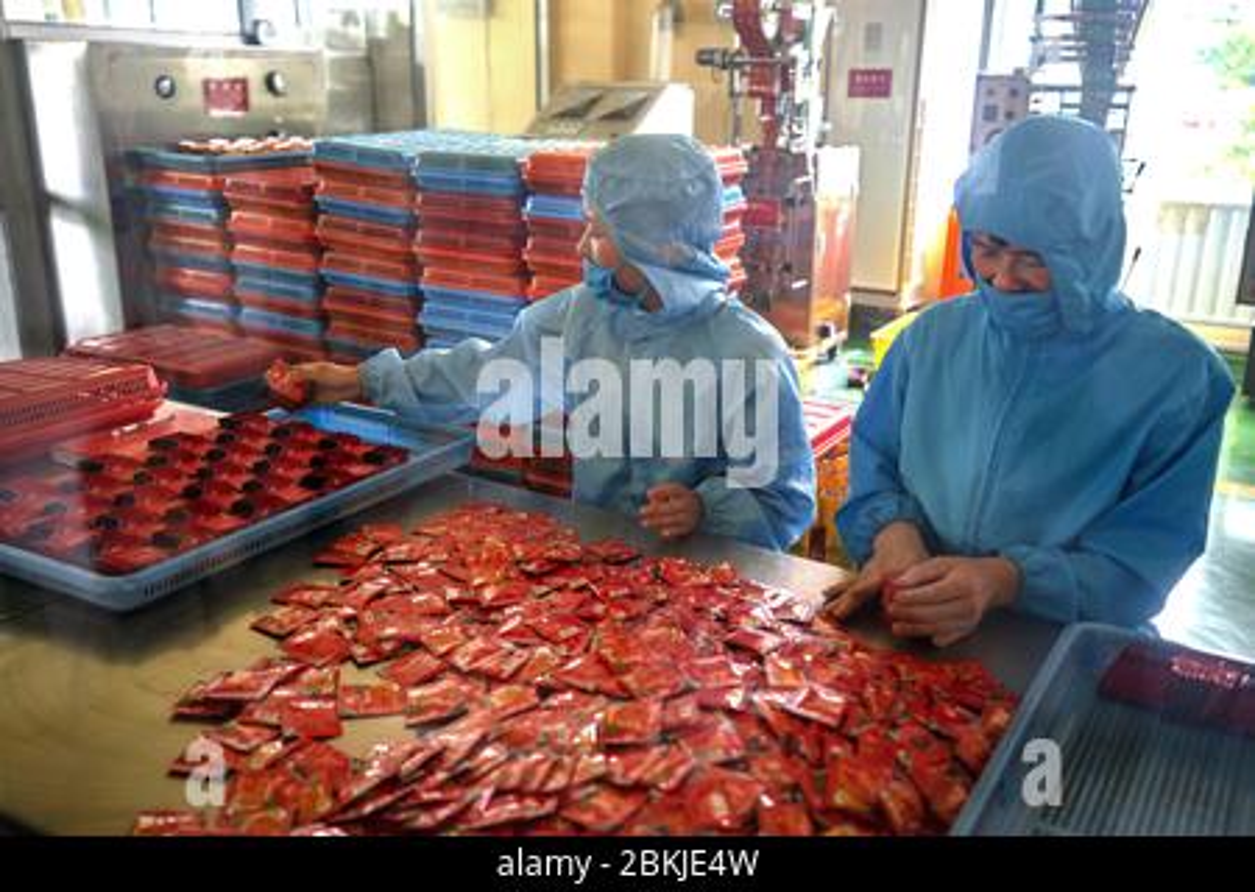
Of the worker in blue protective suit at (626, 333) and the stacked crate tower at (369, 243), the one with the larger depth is the stacked crate tower.
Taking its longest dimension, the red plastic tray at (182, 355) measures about 1.8 feet.
